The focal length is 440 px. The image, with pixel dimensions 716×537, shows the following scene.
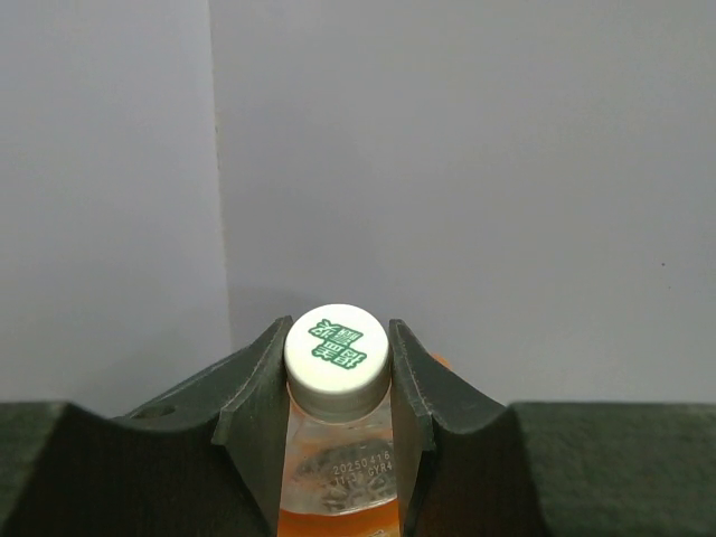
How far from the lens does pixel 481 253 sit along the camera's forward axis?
542mm

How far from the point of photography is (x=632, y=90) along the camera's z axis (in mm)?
426

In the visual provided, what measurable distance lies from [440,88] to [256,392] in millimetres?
466

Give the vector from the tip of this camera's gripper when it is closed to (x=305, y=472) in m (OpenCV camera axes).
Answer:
(-0.011, 0.043, -0.013)

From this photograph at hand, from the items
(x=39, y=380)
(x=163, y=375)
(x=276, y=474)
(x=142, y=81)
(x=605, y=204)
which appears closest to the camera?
(x=276, y=474)

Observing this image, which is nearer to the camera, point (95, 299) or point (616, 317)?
point (95, 299)

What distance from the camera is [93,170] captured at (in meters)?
0.412

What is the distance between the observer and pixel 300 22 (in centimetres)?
50.1

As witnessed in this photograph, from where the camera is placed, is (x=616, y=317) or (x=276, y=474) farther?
(x=616, y=317)

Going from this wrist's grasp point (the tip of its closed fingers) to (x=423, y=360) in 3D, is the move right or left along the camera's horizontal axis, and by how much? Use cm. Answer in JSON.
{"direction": "right", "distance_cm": 2.1}

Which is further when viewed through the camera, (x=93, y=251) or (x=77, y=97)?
(x=93, y=251)

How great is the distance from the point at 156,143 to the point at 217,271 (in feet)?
0.719

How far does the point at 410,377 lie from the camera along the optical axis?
0.305ft

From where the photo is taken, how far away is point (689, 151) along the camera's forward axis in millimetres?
431

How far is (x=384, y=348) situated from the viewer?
0.116m

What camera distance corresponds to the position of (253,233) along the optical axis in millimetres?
636

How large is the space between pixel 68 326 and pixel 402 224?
382mm

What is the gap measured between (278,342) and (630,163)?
469 mm

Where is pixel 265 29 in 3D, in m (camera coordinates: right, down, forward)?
(-0.114, -0.289, 0.515)

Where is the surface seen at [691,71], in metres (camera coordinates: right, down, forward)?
(0.309, -0.190, 0.406)

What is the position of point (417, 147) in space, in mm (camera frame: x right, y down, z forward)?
(66, -149, 514)

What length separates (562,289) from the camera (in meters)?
0.526

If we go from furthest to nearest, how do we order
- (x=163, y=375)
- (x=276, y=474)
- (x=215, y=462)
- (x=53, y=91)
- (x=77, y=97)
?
(x=163, y=375)
(x=77, y=97)
(x=53, y=91)
(x=276, y=474)
(x=215, y=462)

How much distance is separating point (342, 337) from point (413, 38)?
1.473 feet

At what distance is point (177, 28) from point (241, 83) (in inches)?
3.73

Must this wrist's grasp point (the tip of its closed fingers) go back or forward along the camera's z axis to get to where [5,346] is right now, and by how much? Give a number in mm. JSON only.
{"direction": "forward", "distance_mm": 221}

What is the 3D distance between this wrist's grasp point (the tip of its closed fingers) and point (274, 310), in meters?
0.552
